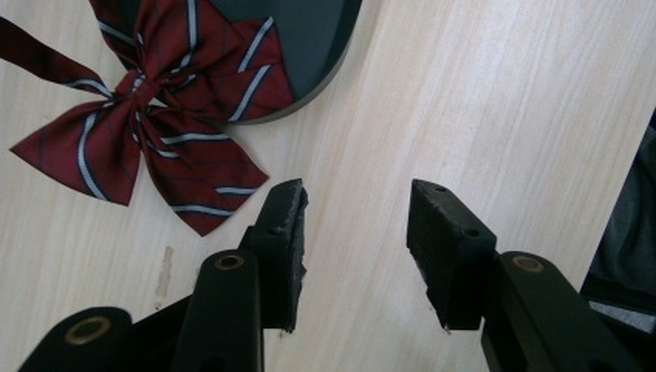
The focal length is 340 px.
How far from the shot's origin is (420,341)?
24.3 cm

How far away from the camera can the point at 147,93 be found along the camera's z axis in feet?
0.59

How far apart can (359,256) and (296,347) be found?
0.08 m

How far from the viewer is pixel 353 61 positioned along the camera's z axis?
0.727 feet

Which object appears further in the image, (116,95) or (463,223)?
(116,95)

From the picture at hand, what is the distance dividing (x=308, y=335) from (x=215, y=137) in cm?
15.5

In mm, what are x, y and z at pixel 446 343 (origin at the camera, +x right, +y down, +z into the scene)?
(86, 114, 243)

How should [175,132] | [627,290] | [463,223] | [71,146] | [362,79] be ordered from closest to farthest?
1. [463,223]
2. [71,146]
3. [175,132]
4. [362,79]
5. [627,290]

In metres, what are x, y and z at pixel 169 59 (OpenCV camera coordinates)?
(-0.087, -0.069, 0.183)

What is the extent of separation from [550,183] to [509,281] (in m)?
0.20

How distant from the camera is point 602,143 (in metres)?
0.22

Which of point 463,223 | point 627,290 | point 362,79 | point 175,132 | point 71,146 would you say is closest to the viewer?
point 463,223

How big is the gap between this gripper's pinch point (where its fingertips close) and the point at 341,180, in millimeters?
119

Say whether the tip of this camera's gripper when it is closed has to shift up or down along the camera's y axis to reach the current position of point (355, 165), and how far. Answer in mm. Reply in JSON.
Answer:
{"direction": "up", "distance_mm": 22}

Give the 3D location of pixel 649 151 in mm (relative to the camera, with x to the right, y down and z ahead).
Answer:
(281, -31, 292)

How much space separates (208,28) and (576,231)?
27.1 cm

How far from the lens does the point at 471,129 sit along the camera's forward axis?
0.22 metres

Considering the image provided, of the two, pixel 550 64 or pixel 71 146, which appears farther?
pixel 550 64

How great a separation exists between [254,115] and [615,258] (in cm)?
35.4

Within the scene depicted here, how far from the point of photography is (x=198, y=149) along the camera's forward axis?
21.3 centimetres

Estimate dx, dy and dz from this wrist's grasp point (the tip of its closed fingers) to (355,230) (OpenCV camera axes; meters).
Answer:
(0.009, 0.023, 0.122)

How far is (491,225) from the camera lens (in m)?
0.23

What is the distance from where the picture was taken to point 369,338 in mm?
245

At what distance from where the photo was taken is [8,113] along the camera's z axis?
235 mm

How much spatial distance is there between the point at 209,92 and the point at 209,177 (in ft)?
0.18

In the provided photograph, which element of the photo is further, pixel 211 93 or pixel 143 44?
pixel 211 93

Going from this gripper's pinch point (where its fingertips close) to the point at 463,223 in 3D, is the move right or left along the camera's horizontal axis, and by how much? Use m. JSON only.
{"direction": "right", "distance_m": 0.022}
